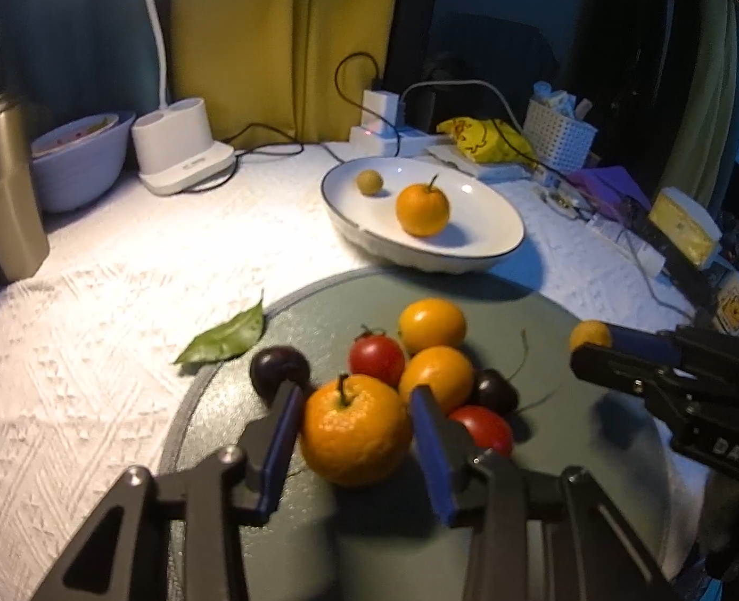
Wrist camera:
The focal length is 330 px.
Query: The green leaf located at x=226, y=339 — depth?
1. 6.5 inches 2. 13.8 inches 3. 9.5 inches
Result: 1
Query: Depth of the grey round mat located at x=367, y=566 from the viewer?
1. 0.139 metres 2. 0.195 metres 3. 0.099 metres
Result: 3
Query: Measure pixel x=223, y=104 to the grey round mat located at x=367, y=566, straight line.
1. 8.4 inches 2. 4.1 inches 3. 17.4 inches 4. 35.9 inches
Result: 3
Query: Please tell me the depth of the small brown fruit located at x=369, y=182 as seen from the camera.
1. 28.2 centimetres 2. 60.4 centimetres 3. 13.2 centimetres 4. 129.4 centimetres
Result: 1
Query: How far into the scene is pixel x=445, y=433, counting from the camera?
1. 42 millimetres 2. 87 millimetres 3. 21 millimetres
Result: 2
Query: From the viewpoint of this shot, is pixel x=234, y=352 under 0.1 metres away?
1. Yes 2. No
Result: 2
